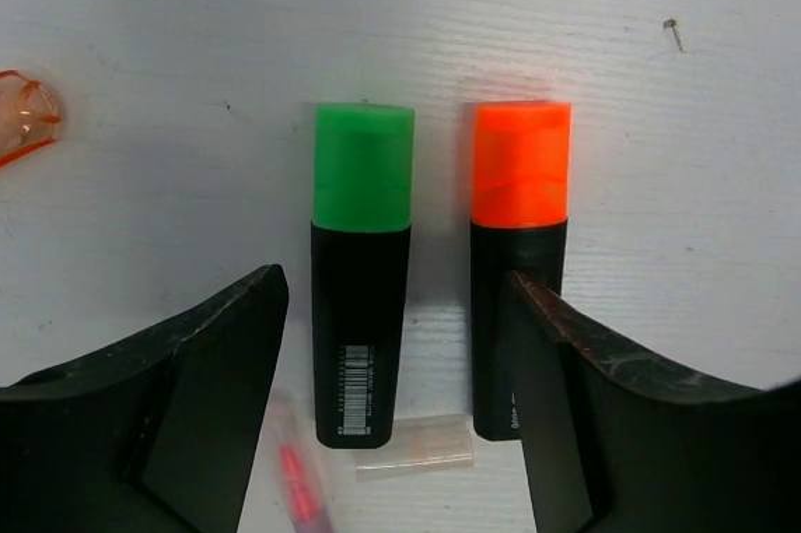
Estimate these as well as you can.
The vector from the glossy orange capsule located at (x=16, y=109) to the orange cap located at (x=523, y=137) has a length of 13 cm.
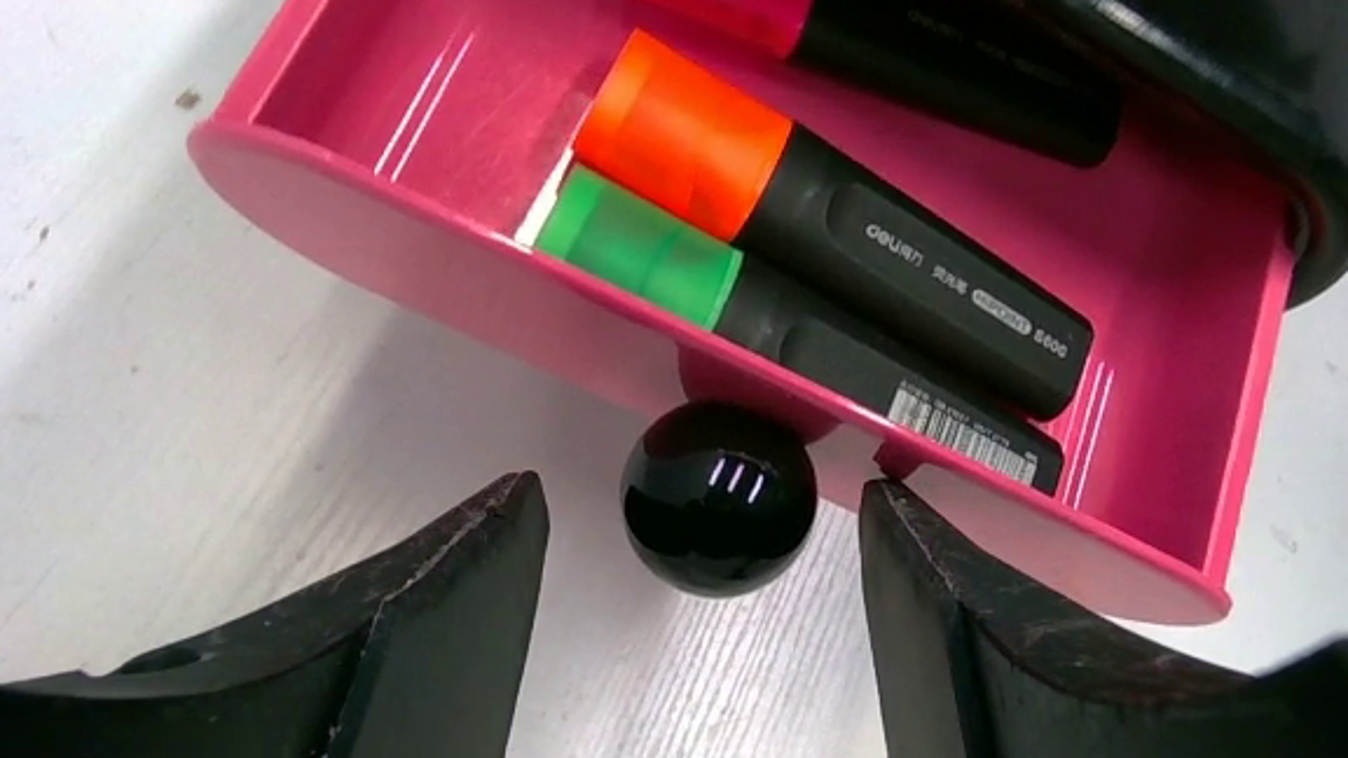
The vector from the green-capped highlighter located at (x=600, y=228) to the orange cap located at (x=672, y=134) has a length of 2 cm.
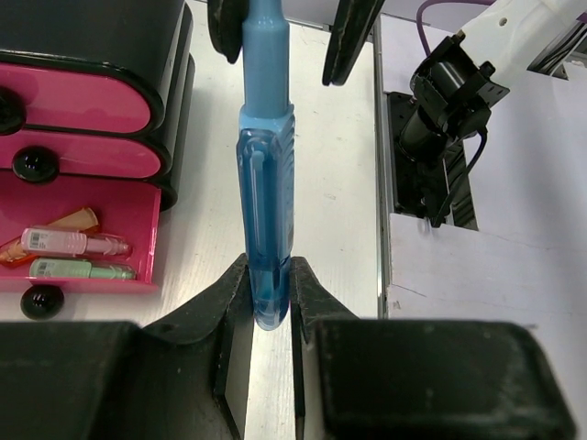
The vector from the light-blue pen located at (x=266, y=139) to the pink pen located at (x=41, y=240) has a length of 30 cm.
